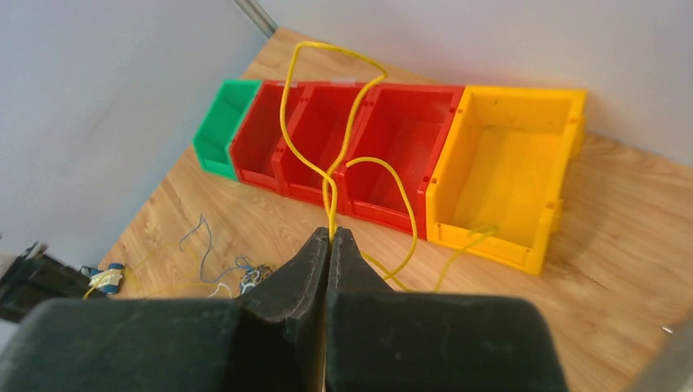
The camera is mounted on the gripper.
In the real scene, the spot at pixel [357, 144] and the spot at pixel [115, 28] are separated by 22 inches, point to point.
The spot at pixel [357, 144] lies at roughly 18 inches from the camera.
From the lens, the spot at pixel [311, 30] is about 27 inches away.
